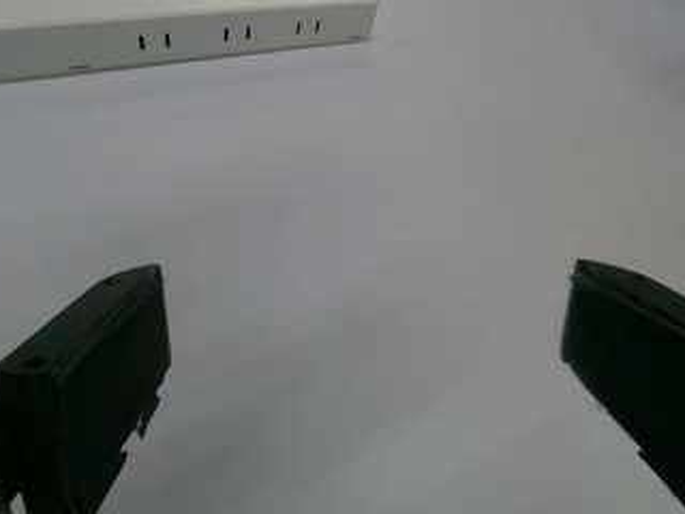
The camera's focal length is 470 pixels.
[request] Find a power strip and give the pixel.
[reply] column 168, row 33
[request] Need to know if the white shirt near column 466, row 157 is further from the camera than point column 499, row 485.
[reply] Can't see any white shirt.
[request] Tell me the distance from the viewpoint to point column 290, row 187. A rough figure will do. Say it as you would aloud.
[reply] Two hundred four millimetres.
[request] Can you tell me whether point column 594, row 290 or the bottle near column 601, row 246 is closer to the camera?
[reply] No bottle in this image.
